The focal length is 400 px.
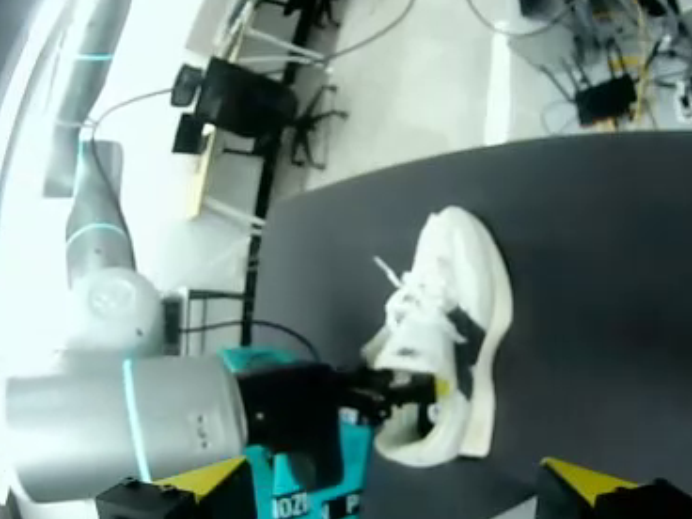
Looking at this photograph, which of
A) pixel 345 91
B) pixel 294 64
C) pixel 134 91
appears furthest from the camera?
pixel 294 64

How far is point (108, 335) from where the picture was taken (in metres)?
0.25

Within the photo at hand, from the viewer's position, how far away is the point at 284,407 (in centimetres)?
28.4

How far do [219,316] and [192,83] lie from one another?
1.94 metres

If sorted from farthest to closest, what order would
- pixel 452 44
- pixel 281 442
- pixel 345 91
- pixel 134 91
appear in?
pixel 134 91 → pixel 345 91 → pixel 452 44 → pixel 281 442

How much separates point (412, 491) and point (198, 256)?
118.25 inches

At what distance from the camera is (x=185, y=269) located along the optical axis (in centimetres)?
309.5

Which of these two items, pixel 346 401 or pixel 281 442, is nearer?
pixel 281 442

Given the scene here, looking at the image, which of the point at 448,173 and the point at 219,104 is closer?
the point at 448,173

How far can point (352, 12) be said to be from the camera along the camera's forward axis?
2754 mm

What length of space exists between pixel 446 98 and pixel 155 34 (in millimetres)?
2776

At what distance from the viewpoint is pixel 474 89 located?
5.111 feet

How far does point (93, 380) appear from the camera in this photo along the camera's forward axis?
0.731 feet

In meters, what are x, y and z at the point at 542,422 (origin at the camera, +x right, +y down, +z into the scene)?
(0.193, 0.159, 0.335)

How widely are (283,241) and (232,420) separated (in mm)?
761

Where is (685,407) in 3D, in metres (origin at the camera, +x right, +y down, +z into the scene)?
(0.271, 0.110, 0.216)

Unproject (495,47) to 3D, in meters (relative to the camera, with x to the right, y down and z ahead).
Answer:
(0.596, -0.936, 1.452)

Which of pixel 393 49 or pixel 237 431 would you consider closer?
pixel 237 431

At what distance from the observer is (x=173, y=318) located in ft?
8.89

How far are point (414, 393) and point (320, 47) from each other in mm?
3429

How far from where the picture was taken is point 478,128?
4.949 feet

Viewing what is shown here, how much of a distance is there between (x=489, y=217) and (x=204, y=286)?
306.6 centimetres

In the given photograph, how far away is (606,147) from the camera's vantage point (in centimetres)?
31.8
